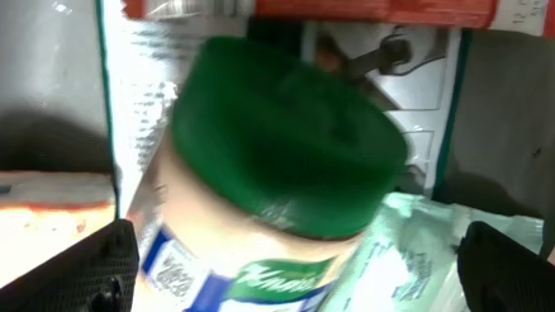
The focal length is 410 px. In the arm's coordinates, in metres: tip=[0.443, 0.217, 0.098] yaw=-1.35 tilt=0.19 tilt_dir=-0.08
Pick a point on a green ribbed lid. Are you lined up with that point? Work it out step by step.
Green ribbed lid: pixel (290, 146)
Spot straight below the gripper: (291, 242)
Gap right in the picture ≈ 0.000 m
Gap up in the picture ≈ 0.023 m
Picture right, in the arm's axes = (cos(yaw), sin(yaw)) = (cos(-1.35), sin(-1.35)) = (0.219, -0.976)
Picture up, in the arm's axes = (-sin(yaw), cos(yaw)) = (0.976, 0.219)
Move = gap right * picture right + gap up * picture up = 0.000 * (0.219, -0.976) + 0.023 * (0.976, 0.219) = (0.022, 0.005) m
New position = tip + move = (0.443, 0.217) + (0.022, 0.005) = (0.465, 0.222) m
Distance to move = sqrt(0.022^2 + 0.005^2) = 0.023 m
Lined up (within 0.02 m)? 0.023 >= 0.02, so no
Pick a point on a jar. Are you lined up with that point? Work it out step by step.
Jar: pixel (274, 171)
Spot straight below the gripper: (291, 242)
Gap right in the picture ≈ -0.004 m
Gap up in the picture ≈ 0.018 m
Picture right, in the arm's axes = (cos(yaw), sin(yaw)) = (cos(-1.35), sin(-1.35)) = (0.219, -0.976)
Picture up, in the arm's axes = (-sin(yaw), cos(yaw)) = (0.976, 0.219)
Move = gap right * picture right + gap up * picture up = -0.004 * (0.219, -0.976) + 0.018 * (0.976, 0.219) = (0.017, 0.008) m
New position = tip + move = (0.443, 0.217) + (0.017, 0.008) = (0.460, 0.225) m
Distance to move = sqrt(0.017^2 + 0.008^2) = 0.019 m
Lined up (within 0.02 m)? 0.019 < 0.02, so yes
